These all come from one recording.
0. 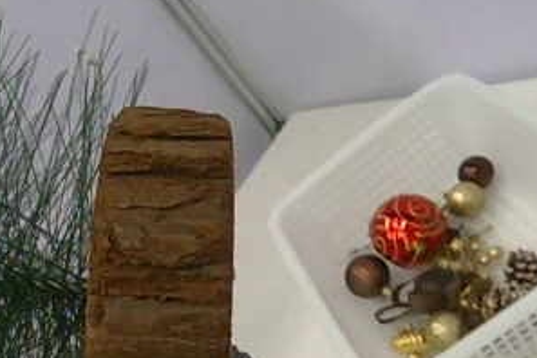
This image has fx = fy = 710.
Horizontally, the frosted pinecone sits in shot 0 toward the right.
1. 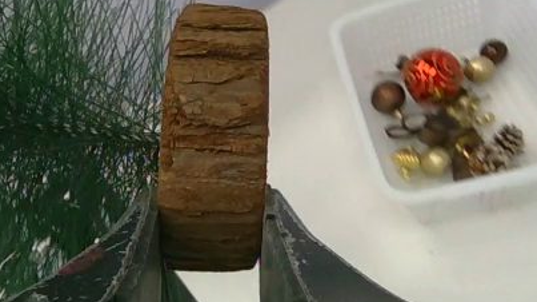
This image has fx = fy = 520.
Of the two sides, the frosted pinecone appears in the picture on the right.
